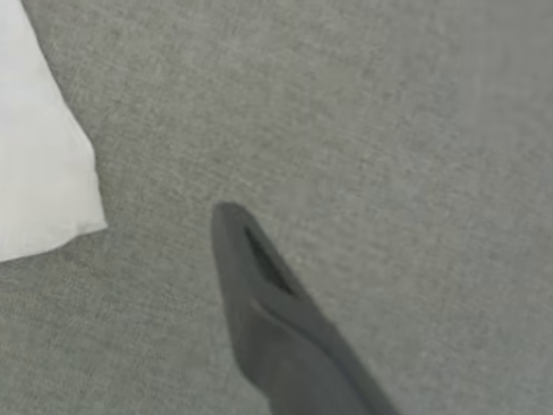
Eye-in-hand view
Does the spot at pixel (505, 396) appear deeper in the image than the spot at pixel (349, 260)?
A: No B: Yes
B
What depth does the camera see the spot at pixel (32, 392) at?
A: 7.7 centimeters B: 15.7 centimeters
B
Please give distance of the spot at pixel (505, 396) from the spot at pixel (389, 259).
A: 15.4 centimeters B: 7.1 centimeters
B
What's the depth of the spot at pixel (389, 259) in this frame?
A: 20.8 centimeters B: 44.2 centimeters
A
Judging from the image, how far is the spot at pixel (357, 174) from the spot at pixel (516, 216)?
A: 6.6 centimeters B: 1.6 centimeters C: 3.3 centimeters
A
